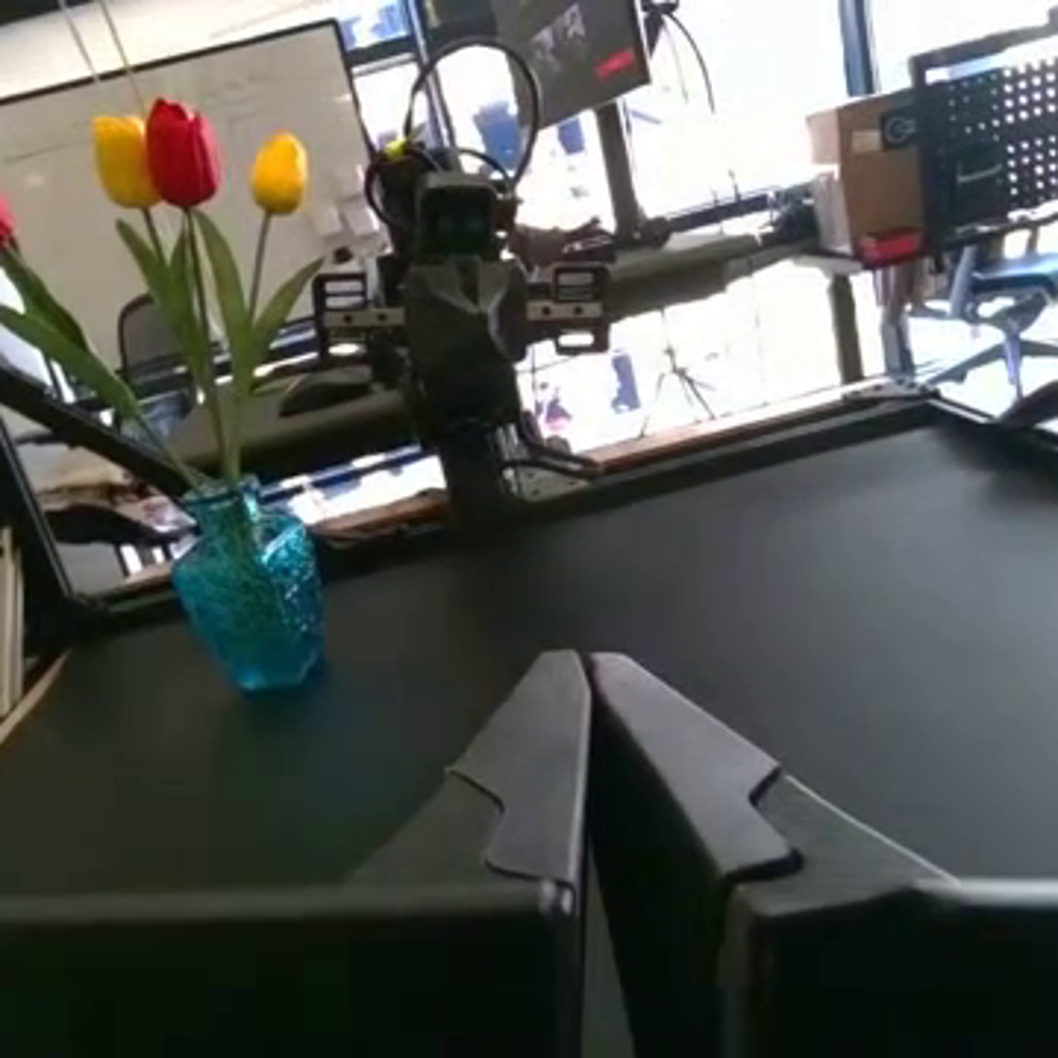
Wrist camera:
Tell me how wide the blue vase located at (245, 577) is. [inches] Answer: 3.3 inches
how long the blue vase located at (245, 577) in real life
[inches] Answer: 4.9 inches
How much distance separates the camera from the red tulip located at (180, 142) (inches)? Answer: 17.7 inches
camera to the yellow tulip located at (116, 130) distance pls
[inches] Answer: 17.8 inches
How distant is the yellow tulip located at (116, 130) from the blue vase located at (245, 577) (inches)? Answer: 9.8 inches
